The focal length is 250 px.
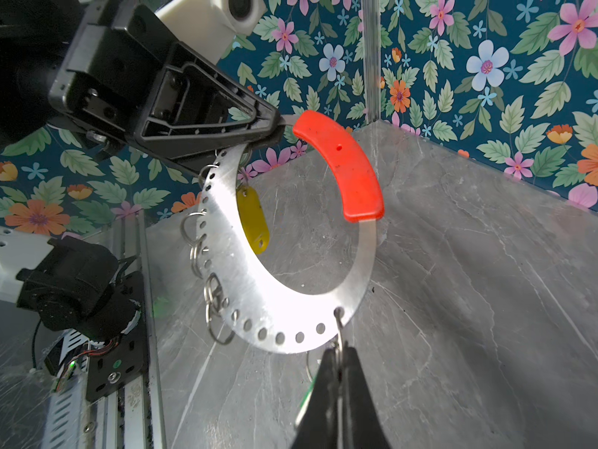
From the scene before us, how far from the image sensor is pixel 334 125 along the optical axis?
127 millimetres

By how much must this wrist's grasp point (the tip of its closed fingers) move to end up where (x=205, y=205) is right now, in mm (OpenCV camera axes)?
(-64, -58, 54)

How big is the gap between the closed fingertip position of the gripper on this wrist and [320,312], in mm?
18

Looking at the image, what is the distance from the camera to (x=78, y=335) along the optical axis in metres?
0.45

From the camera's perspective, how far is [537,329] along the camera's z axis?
284 mm

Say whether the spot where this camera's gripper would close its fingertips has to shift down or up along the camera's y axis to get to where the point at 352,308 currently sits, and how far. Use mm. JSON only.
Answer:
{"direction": "up", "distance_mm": 20}

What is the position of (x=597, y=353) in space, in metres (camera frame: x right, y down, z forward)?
(0.355, 0.145, 0.249)

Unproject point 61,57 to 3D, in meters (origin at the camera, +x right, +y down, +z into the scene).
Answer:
(-0.135, -0.091, 0.169)

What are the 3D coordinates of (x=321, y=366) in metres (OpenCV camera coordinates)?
(0.008, 0.043, 0.083)

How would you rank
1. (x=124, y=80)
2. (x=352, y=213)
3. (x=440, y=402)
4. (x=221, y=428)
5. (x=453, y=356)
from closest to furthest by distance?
(x=352, y=213)
(x=124, y=80)
(x=440, y=402)
(x=453, y=356)
(x=221, y=428)

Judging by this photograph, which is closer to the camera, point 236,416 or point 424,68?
point 236,416

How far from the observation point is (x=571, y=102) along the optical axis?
363 mm

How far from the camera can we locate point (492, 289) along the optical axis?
33.3 cm

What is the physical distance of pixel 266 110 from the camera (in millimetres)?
154

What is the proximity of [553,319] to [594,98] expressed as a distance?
35.1cm

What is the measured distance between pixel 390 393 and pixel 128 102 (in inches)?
13.76

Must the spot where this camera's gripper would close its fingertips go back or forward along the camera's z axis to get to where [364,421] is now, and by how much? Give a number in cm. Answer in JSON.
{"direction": "back", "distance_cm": 3.4}

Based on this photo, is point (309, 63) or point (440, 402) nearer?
point (440, 402)

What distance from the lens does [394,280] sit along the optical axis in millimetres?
384

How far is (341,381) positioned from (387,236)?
0.40m

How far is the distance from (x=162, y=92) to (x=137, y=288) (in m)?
0.43

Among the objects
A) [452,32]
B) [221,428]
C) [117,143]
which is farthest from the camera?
[452,32]

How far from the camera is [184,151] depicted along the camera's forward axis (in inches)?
6.49

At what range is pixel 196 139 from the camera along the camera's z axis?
0.16m

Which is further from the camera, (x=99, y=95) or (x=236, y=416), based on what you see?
(x=236, y=416)

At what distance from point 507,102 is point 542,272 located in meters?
0.34

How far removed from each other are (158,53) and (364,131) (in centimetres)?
68.4
